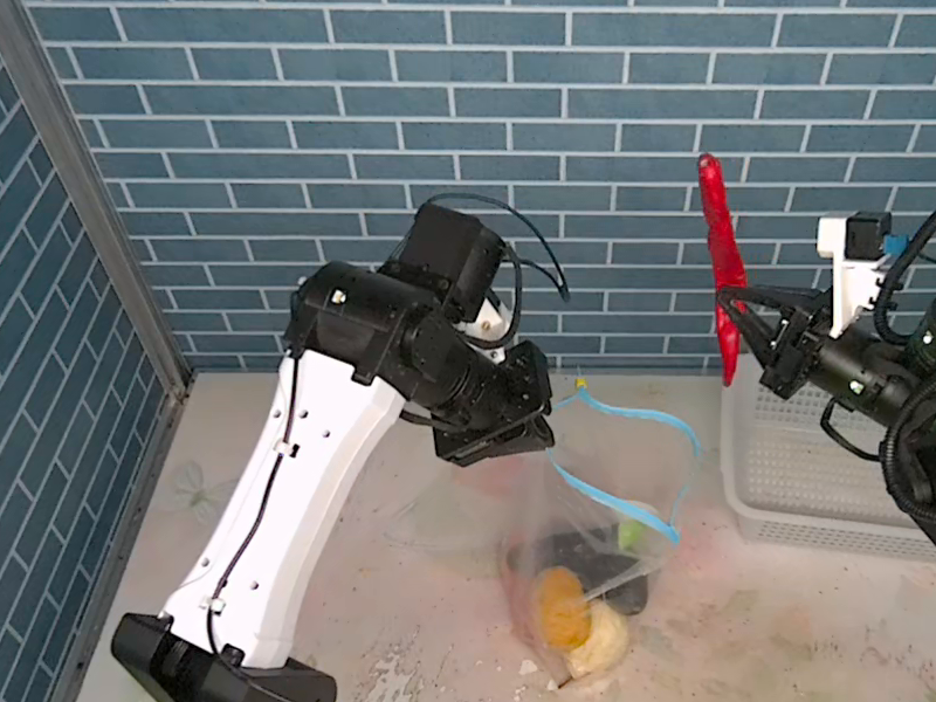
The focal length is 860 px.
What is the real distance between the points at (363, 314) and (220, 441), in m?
0.743
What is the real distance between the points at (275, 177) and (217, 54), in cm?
15.1
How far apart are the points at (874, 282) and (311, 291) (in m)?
0.413
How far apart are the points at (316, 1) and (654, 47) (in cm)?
34.9
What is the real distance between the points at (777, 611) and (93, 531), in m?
0.836
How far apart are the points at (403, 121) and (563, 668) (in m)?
0.636
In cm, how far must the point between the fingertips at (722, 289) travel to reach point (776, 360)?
8.4
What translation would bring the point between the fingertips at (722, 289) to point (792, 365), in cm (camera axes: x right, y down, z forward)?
4.1, 7.1, -6.7
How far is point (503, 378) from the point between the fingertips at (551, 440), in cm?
11.2
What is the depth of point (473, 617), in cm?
98.6
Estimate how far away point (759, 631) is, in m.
0.984
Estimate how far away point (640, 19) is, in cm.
88.3
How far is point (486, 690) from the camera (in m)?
0.936
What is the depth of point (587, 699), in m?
0.929
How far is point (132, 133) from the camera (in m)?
0.980
